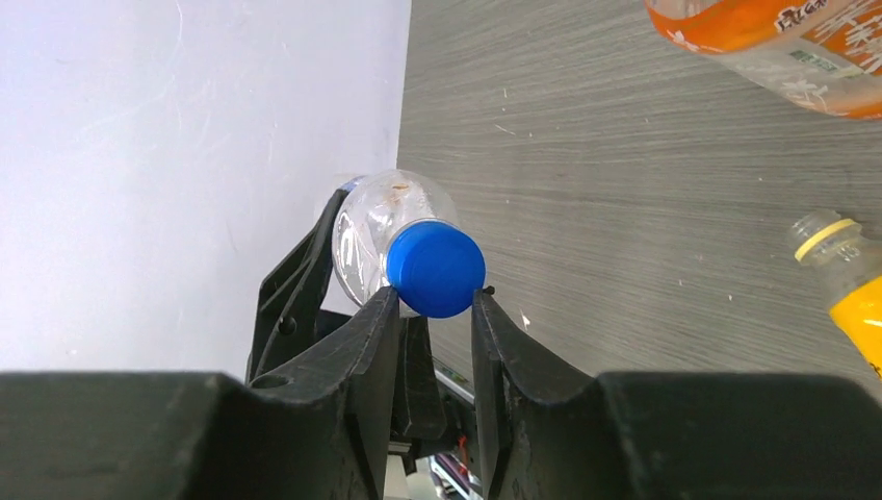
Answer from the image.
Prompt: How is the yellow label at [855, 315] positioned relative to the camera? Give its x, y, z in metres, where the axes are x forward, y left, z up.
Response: (0.209, -0.193, -0.030)

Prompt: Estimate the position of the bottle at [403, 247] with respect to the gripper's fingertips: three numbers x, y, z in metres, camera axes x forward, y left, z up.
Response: (-0.004, 0.010, 0.018)

